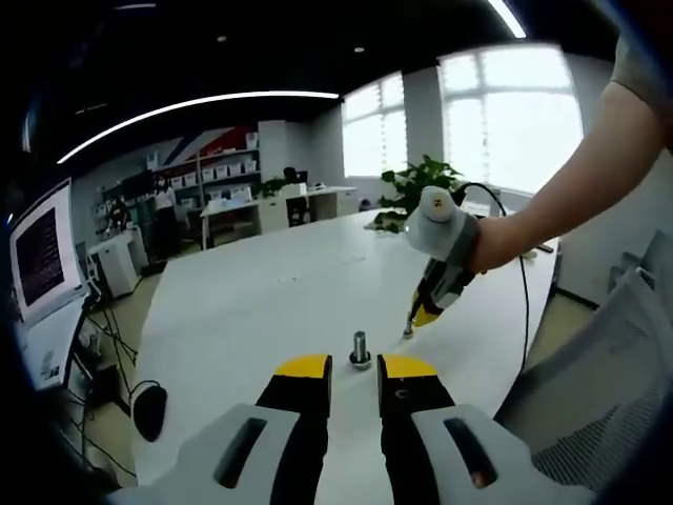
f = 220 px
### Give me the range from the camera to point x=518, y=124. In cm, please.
About 159.4 centimetres.

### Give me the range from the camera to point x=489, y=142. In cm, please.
About 197.7 centimetres.

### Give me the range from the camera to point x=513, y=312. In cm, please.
About 40.4 centimetres.

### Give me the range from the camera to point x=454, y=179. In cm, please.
About 95.7 centimetres.

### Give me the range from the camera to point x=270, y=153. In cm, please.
About 483.7 centimetres.

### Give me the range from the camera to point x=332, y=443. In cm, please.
About 20.6 centimetres.

